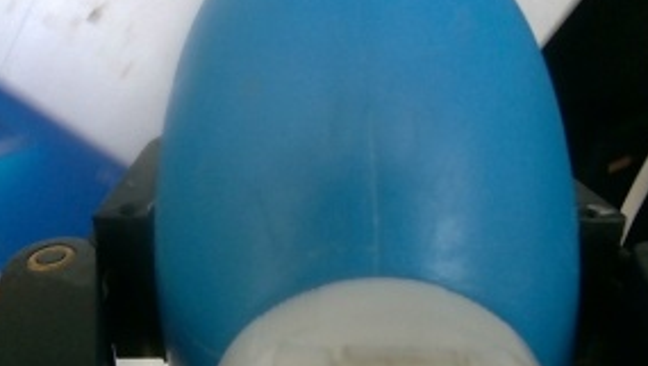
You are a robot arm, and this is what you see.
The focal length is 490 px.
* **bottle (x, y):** x=364, y=126
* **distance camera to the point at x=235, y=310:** 64 mm
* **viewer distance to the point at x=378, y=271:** 62 mm
